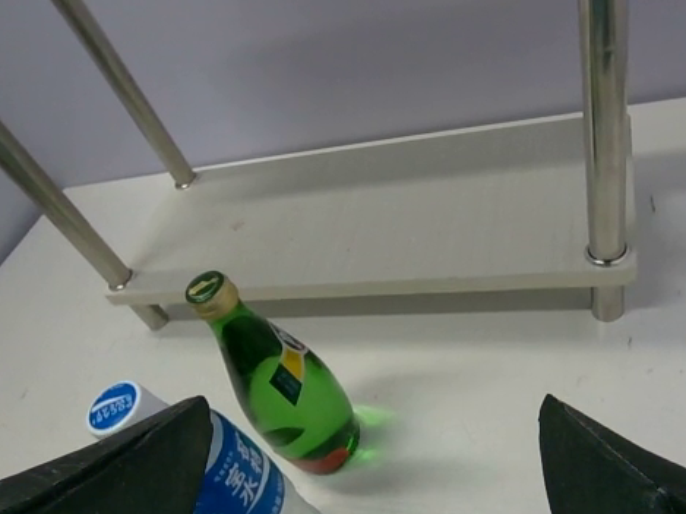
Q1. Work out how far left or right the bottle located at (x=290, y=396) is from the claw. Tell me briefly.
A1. 6.2cm left.

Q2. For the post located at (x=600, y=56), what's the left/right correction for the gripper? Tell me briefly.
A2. 11.4cm right or so.

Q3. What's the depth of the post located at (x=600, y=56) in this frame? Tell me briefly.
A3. It's about 30.3cm away.

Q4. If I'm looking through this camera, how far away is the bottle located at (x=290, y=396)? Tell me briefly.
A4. It's about 37.4cm away.

